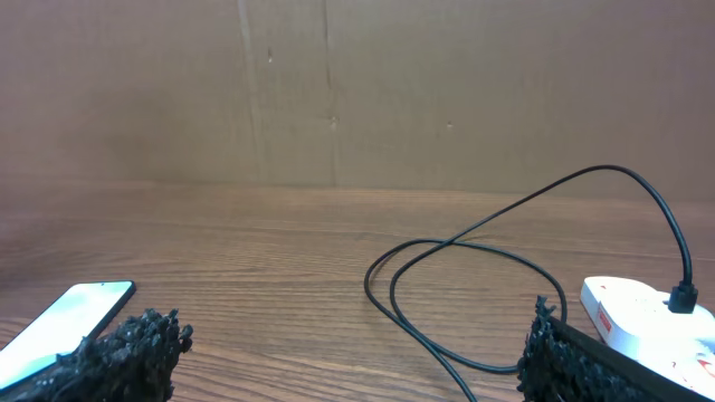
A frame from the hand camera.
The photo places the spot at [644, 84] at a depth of 50.6 centimetres.
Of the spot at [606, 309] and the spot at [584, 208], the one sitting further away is the spot at [584, 208].
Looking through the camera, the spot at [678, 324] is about 25.5 centimetres away.
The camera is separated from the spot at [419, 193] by 61.9 centimetres.
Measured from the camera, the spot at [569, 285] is 38.5 centimetres away.
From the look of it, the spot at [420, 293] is 38.7 centimetres from the camera.
